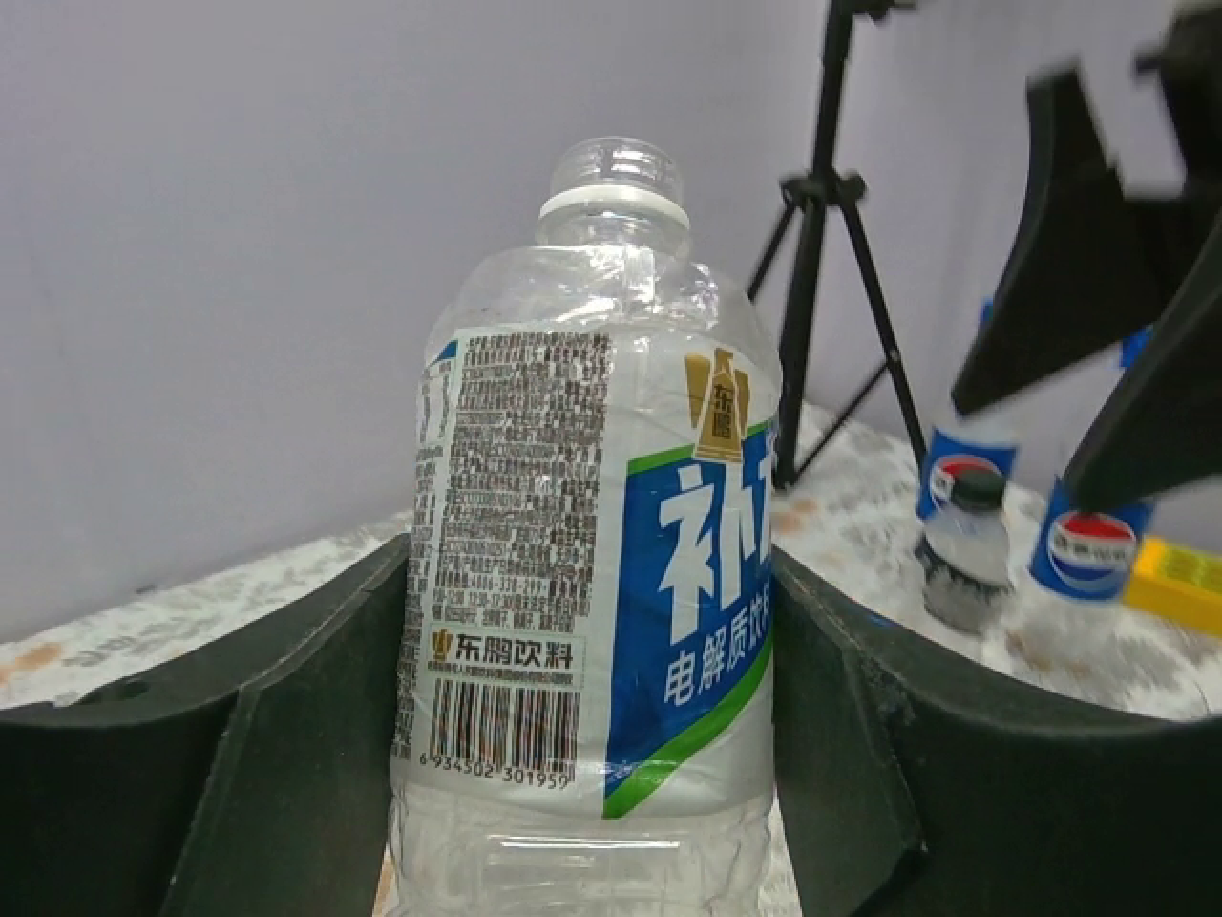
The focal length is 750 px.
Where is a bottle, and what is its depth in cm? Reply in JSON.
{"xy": [583, 755], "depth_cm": 10.4}
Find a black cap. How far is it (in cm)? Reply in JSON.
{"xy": [978, 488], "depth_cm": 44.6}
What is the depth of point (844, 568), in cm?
63.7
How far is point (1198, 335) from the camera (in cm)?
17.8
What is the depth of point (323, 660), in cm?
9.1
